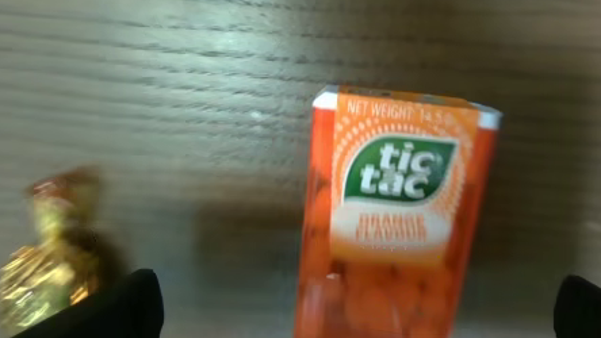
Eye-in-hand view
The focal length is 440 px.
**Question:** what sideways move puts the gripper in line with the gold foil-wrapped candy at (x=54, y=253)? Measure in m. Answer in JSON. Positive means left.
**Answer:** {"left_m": 0.069}

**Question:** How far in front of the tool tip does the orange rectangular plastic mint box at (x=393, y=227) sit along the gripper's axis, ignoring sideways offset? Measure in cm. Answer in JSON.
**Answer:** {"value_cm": 0.6}

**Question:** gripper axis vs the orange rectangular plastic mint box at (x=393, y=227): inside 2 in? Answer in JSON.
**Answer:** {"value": true}

